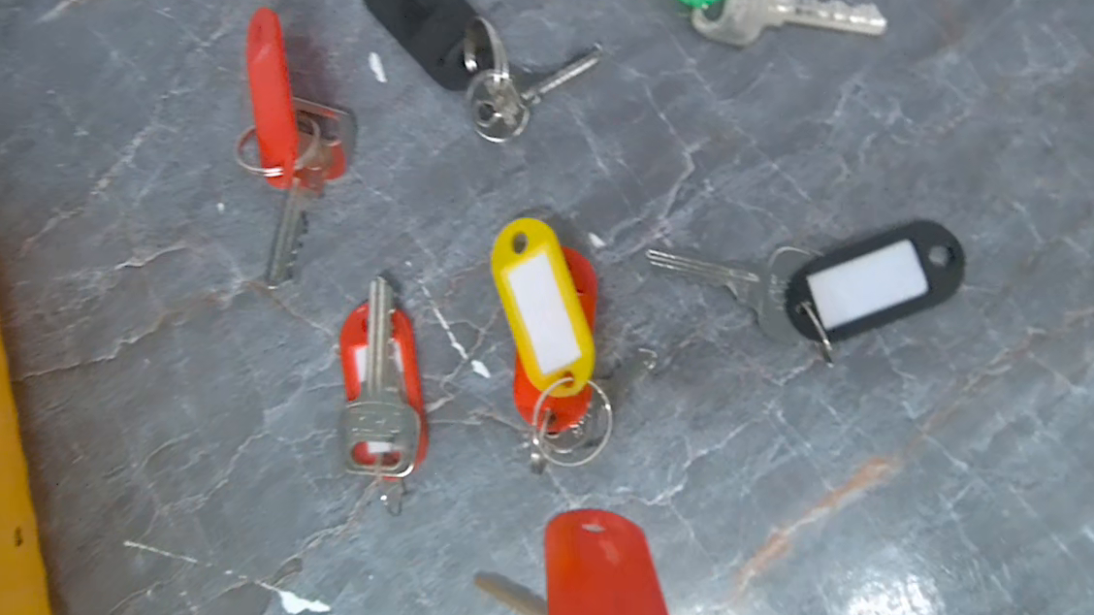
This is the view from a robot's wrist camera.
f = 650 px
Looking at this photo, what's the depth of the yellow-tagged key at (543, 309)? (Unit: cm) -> 18.1
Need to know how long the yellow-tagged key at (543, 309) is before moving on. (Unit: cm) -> 4.9
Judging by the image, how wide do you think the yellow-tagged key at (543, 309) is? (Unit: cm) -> 2.1
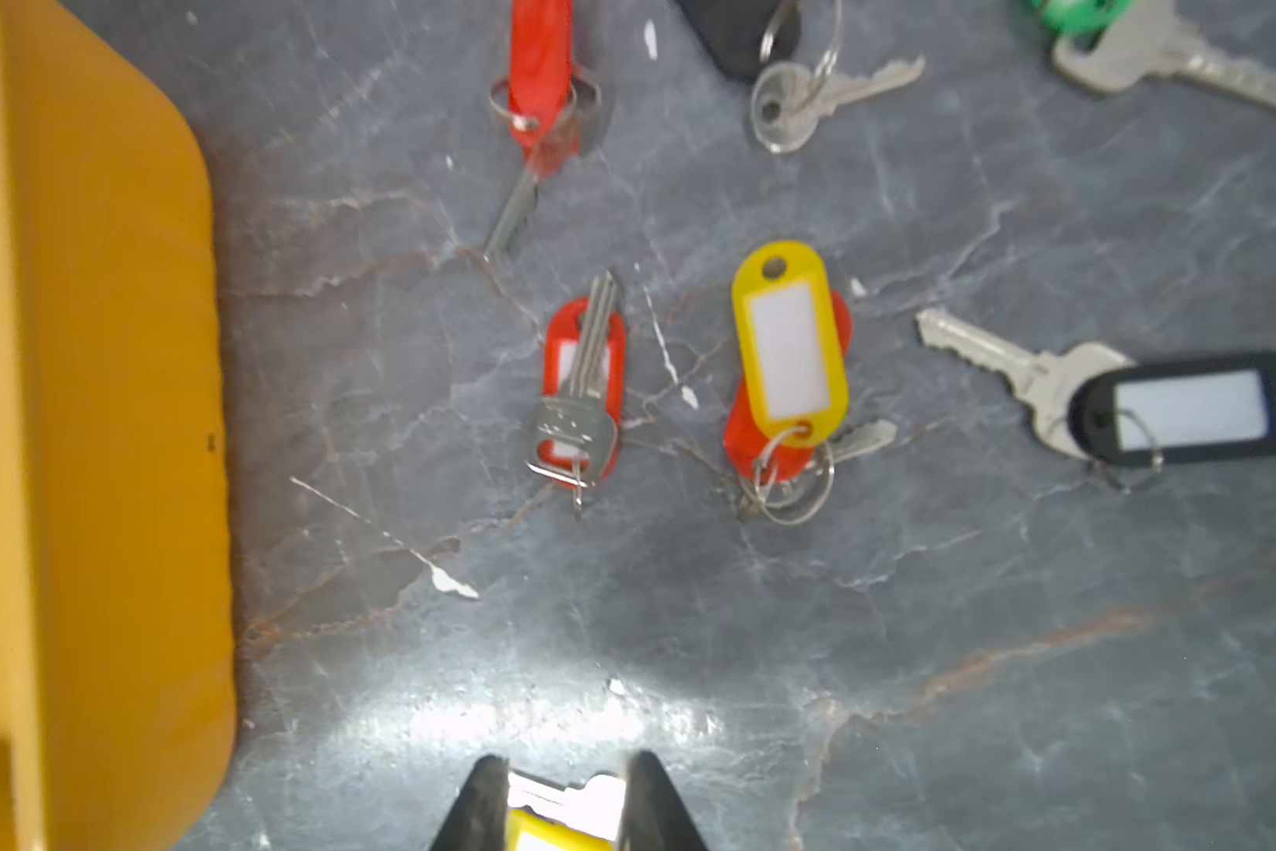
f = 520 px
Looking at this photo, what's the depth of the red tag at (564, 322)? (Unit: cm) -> 14.5
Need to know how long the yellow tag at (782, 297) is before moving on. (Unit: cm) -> 5.0
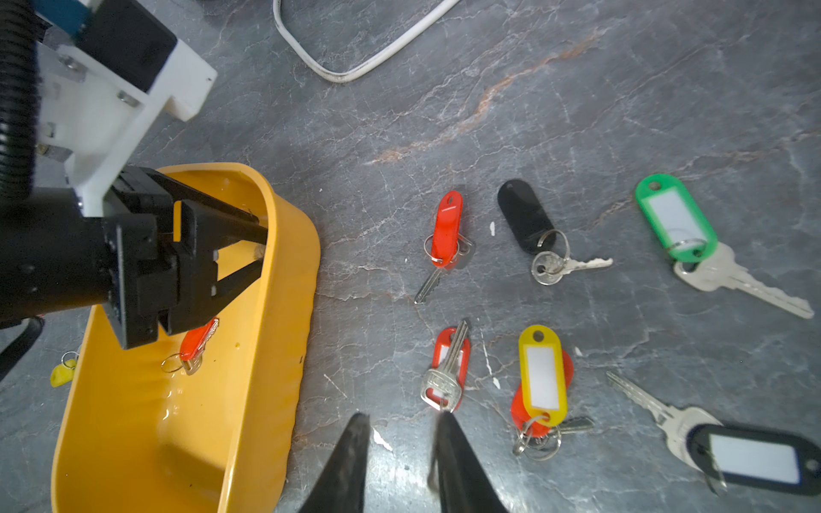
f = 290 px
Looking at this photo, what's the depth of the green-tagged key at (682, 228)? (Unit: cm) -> 15.1
